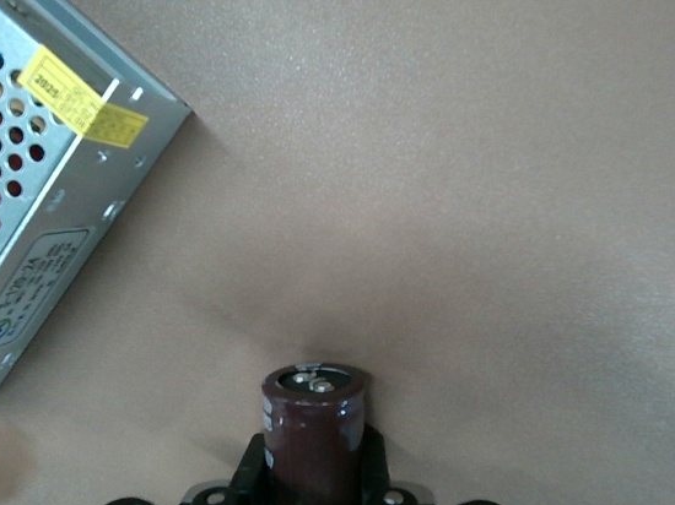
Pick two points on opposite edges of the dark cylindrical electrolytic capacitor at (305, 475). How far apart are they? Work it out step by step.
True size: about 2.5 cm
Edges: (271, 475), (358, 475)
Size in pixels = 358 - 271 = 87 px
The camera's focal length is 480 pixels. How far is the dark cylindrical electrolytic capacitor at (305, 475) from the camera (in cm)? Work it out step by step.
Distance from the camera = focal length * true size / size in pixels = 480 * 2.5 / 87 = 13.8 cm
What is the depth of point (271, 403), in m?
0.13
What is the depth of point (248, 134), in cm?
14.0
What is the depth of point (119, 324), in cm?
15.7
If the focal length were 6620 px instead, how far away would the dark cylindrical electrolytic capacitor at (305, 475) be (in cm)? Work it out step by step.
Distance from the camera = focal length * true size / size in pixels = 6620 * 2.5 / 87 = 190.2 cm
